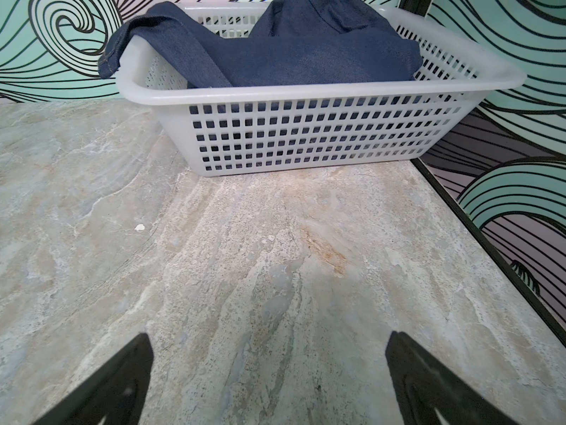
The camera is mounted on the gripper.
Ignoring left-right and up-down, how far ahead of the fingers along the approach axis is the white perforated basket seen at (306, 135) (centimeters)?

The forward distance from the fingertips along the tool axis to the white perforated basket seen at (306, 135) is 16.7 cm.

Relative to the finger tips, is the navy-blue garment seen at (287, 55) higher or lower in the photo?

In the photo, the navy-blue garment seen at (287, 55) appears higher than the finger tips.

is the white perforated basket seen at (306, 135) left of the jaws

No

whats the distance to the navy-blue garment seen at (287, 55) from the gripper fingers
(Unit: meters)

The navy-blue garment seen at (287, 55) lies roughly 0.237 m from the fingertips.

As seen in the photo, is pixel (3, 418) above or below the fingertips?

Pixel (3, 418) appears below the fingertips in the photo.

